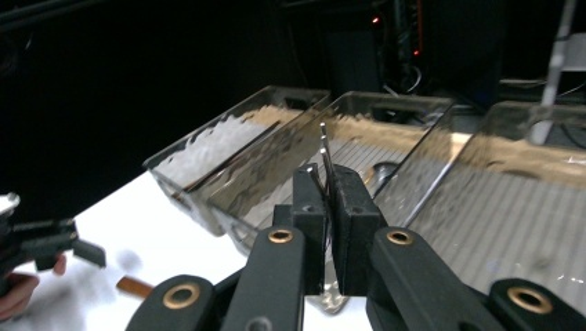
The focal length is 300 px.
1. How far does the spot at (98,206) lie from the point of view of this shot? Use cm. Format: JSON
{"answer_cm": 52.6}
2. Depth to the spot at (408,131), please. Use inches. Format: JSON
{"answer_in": 15.8}
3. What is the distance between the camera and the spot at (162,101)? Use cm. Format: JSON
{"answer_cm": 115.8}
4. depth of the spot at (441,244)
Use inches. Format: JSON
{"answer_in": 11.1}
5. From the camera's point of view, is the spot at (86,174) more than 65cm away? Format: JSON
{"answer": true}
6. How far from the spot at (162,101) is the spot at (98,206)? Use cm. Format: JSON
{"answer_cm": 72.7}
